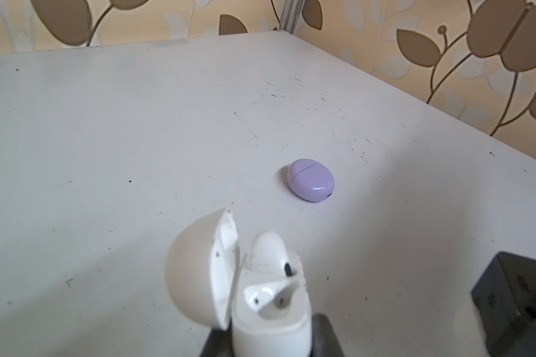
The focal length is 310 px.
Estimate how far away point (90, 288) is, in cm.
19.5
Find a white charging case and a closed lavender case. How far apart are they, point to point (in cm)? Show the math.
White charging case: pixel (269, 354), depth ≈ 7.3 cm
Closed lavender case: pixel (310, 180), depth ≈ 30.8 cm
Gap across the image ≈ 4.1 cm
Depth gap = 30.8 - 7.3 = 23.5 cm
Total distance = sqrt(gap across the image^2 + depth gap^2) = sqrt(4.1^2 + 23.5^2) = 23.9 cm
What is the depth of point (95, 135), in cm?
30.6
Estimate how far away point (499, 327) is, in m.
0.11
